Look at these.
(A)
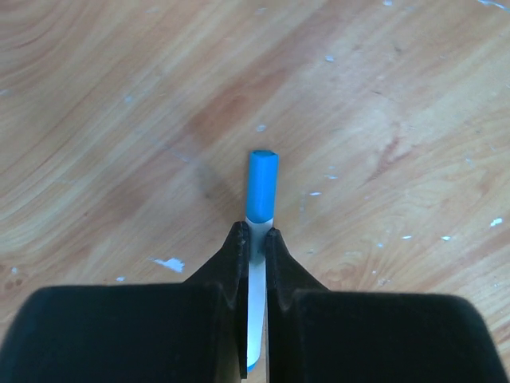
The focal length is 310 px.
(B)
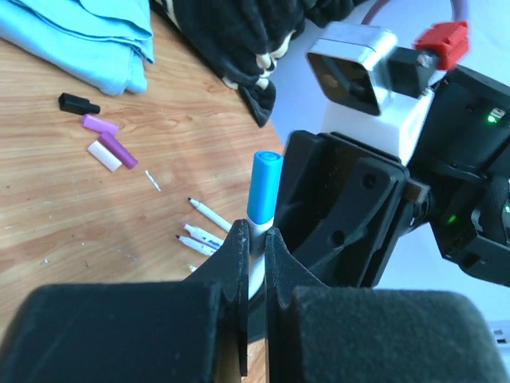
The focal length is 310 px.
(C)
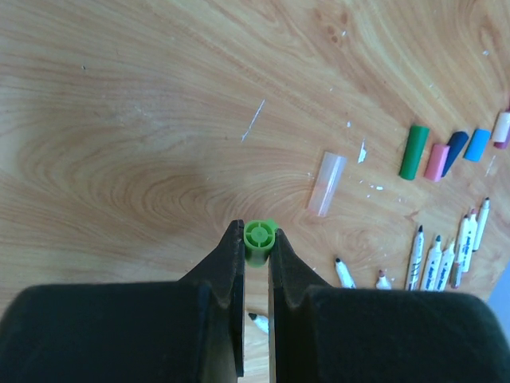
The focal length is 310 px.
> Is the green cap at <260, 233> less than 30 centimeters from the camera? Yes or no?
Yes
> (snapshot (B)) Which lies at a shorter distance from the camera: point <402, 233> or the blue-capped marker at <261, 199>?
blue-capped marker at <261, 199>
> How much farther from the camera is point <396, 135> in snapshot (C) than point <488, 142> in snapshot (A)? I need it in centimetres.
8.2
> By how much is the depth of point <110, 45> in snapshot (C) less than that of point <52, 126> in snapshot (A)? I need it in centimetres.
2.5
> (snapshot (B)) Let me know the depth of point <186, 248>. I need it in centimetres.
32.9
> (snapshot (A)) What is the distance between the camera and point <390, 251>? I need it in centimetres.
16.1
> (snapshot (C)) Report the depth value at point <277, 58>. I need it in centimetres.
14.5
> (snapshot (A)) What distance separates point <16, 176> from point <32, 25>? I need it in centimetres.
6.3
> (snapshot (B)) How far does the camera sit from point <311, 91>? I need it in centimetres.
66.0
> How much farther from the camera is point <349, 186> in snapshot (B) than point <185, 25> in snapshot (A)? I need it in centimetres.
3.8
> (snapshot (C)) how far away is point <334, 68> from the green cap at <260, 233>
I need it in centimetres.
10.2
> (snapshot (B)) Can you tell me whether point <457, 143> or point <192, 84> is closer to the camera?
point <457, 143>
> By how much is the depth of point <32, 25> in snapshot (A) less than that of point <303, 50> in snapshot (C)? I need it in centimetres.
3.5
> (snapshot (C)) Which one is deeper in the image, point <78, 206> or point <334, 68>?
point <334, 68>
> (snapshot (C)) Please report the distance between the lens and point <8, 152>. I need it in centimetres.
9.9
